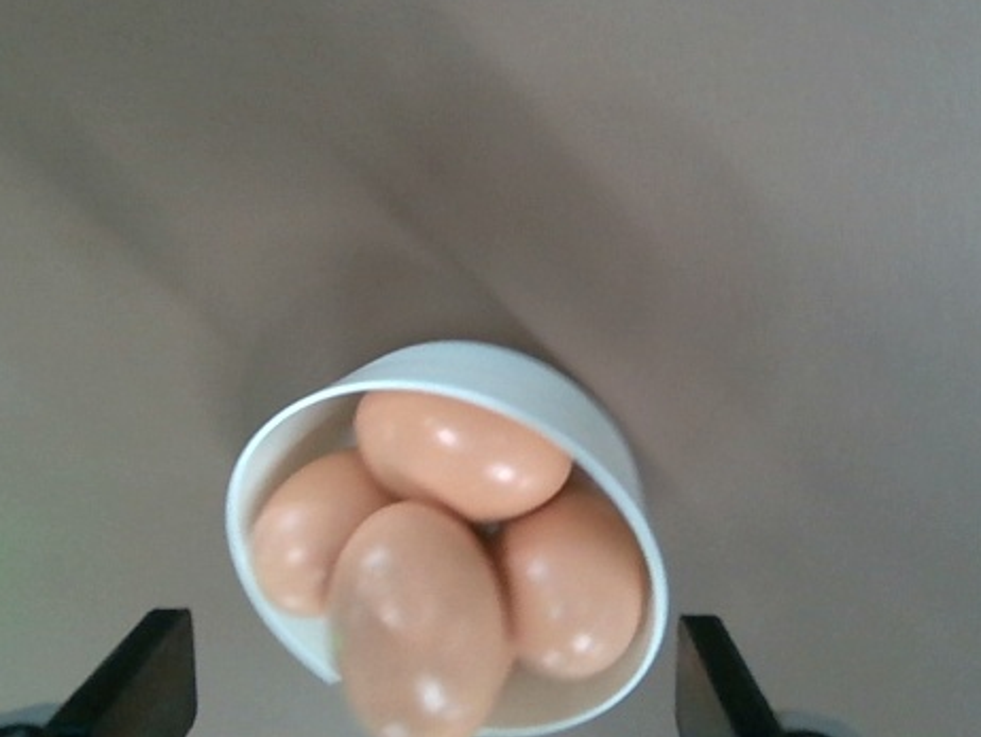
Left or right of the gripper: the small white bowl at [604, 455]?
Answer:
The answer is right.
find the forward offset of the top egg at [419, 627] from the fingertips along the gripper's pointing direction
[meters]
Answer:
That'd be 0.028 meters.
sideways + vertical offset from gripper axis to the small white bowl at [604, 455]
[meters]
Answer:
Move 0.038 meters to the right and 0.024 meters up.
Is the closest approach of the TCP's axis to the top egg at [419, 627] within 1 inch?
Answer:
yes
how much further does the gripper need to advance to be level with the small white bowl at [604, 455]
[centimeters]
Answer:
Estimated 4.5 centimeters.
